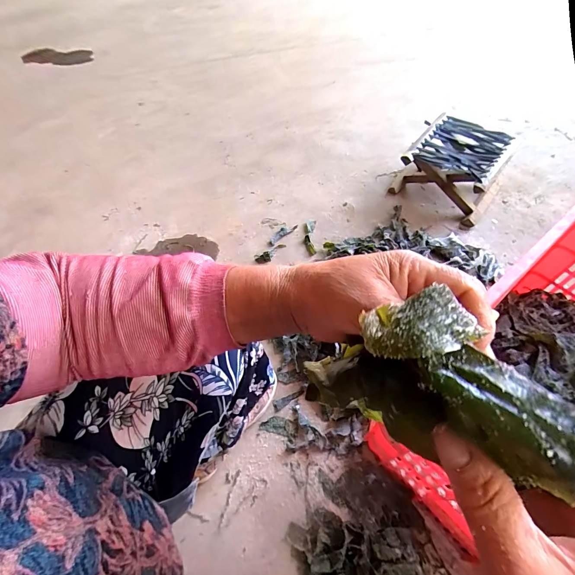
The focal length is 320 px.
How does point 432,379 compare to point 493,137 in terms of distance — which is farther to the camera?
point 493,137

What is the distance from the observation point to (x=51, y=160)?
1143mm

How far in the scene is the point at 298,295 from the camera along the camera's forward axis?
200 millimetres

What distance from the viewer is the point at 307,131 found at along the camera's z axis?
3.766ft

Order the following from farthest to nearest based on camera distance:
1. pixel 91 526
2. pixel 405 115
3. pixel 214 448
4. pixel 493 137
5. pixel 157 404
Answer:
1. pixel 405 115
2. pixel 493 137
3. pixel 214 448
4. pixel 157 404
5. pixel 91 526

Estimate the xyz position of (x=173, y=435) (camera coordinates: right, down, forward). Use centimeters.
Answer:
(-10.8, 14.0, 30.3)

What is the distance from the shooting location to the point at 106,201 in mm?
1041

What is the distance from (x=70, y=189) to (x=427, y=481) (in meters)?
1.294

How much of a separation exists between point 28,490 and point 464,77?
1.886m

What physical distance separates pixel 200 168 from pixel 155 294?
3.193 ft

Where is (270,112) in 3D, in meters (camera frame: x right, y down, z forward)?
(-0.064, -0.674, 1.229)

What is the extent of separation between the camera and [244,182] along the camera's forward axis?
1.012 metres

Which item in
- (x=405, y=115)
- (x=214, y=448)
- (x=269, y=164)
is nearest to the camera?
(x=214, y=448)

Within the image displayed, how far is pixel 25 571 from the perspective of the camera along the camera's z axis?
15.4cm

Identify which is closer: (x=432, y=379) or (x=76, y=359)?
(x=432, y=379)

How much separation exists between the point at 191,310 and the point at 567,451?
0.196 meters

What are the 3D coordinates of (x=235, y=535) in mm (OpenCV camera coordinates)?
(-86, 409, 526)

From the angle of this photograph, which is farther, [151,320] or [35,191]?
[35,191]

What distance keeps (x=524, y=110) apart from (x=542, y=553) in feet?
5.181

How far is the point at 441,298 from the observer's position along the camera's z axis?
0.128 meters

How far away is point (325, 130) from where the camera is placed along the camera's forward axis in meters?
1.156

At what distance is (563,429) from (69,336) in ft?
0.901

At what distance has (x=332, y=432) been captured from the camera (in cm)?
58.7
